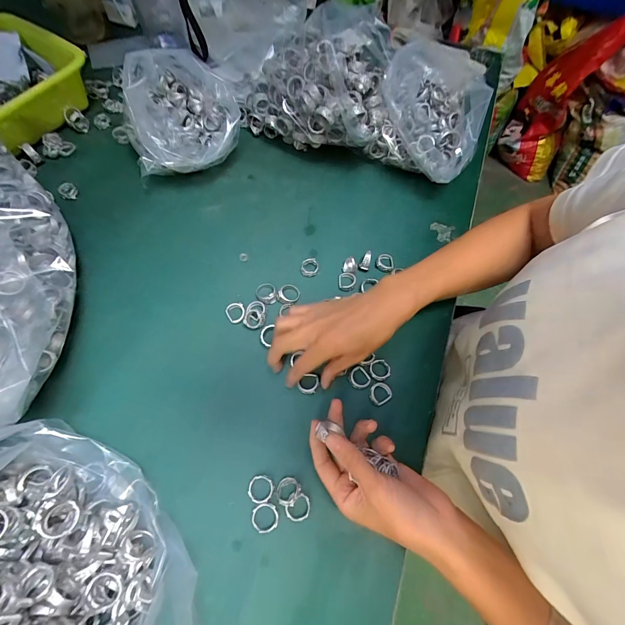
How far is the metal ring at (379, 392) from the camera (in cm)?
35.0
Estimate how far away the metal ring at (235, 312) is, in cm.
38.3
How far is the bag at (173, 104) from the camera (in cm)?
44.1
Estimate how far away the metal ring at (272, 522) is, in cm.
30.1
